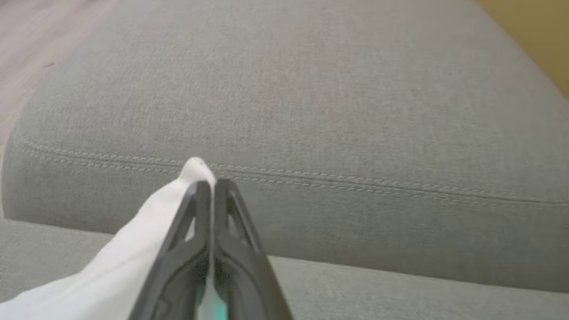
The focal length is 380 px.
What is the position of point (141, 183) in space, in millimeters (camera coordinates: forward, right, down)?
(303, -119, 20)

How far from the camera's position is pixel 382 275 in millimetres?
212

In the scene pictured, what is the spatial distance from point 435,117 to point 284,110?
0.401ft

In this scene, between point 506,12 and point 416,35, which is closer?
point 416,35

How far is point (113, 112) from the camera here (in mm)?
315

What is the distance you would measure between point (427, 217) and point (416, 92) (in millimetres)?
112

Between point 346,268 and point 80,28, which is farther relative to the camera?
point 80,28

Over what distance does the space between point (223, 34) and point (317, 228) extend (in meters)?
0.23

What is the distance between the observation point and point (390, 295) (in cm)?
19.9

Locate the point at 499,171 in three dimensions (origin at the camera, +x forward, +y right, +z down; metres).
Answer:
(0.319, 0.159, 0.009)

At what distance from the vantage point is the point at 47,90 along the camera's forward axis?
34.2cm

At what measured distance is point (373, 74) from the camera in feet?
1.21

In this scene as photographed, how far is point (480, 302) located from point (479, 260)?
125 millimetres

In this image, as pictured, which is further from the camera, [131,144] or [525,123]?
[525,123]

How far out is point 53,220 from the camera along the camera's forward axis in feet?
1.00

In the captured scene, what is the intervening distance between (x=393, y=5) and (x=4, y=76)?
3.509 ft

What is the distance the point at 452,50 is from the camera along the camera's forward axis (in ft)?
1.40

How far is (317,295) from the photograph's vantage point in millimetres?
190

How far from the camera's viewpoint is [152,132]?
0.31 meters

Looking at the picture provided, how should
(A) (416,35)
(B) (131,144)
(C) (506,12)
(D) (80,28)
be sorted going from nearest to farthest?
(B) (131,144) → (A) (416,35) → (C) (506,12) → (D) (80,28)

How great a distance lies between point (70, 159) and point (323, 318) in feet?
0.81

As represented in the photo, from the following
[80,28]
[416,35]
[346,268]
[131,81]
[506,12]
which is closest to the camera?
[346,268]

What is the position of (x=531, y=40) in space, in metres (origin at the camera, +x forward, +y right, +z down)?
(0.528, 0.302, -0.148)
